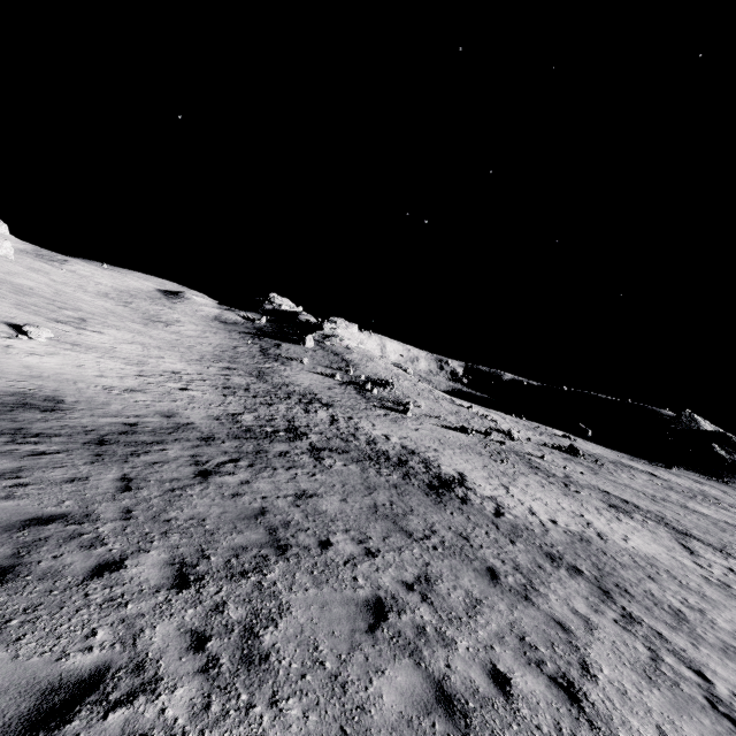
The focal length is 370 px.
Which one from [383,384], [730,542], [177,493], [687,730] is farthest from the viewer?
[383,384]

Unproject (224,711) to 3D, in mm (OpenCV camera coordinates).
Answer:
(-1400, 3358, 3600)

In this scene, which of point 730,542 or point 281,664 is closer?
point 281,664

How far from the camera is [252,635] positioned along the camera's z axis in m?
4.77

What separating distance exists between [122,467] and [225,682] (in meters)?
7.90

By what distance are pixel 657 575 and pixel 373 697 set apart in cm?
1421

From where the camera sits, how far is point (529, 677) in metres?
5.41

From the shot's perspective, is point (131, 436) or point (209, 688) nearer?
point (209, 688)

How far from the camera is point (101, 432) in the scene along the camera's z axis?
12.9 metres

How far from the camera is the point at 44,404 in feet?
47.5

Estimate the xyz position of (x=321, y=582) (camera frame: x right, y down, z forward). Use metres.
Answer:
(-0.82, 3.79, 6.50)

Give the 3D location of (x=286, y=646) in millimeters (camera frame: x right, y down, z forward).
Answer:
(-1039, 3573, 4715)

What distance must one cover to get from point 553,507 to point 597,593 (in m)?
11.6

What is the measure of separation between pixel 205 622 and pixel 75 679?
58.9 inches

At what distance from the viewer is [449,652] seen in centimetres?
548

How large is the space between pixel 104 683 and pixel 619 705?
264 inches

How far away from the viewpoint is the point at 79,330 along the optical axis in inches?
1273

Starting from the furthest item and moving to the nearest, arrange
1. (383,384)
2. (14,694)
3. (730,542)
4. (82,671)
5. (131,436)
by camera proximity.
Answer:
(383,384), (730,542), (131,436), (82,671), (14,694)

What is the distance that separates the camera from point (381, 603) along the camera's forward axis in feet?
20.8

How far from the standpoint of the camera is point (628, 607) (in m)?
9.52

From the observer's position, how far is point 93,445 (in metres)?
11.2

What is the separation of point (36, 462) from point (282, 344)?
230 ft

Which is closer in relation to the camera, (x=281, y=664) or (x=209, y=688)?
(x=209, y=688)
